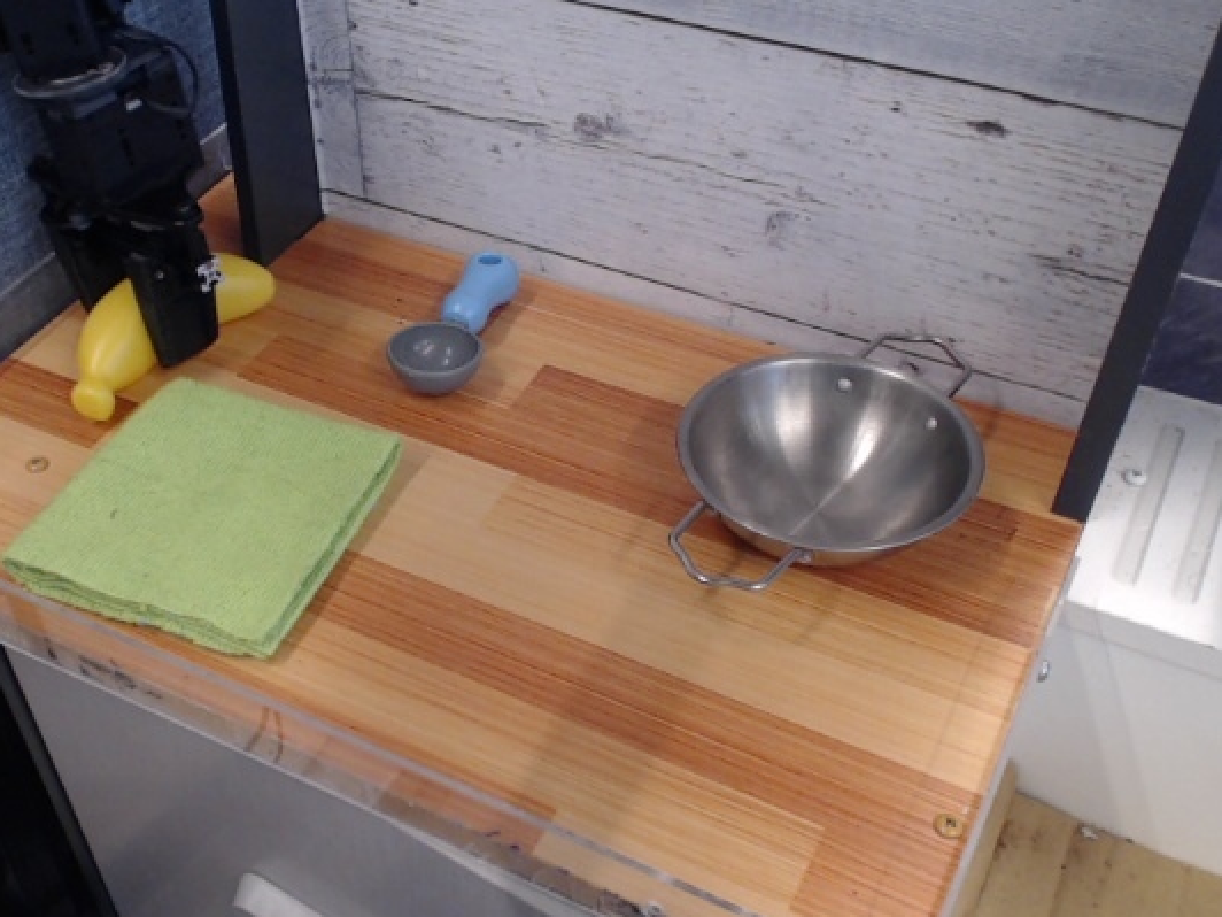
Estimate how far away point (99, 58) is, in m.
0.480
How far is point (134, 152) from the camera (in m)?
0.501
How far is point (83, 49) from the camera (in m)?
0.473
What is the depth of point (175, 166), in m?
0.515
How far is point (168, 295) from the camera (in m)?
0.508
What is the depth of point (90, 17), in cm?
47.7
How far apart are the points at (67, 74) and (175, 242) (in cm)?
6.6
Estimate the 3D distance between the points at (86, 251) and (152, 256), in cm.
5.6
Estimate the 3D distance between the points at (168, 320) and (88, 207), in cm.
4.8
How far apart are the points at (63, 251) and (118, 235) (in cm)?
2.7
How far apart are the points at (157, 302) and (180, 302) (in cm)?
1.8
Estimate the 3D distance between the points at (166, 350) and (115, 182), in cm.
6.3
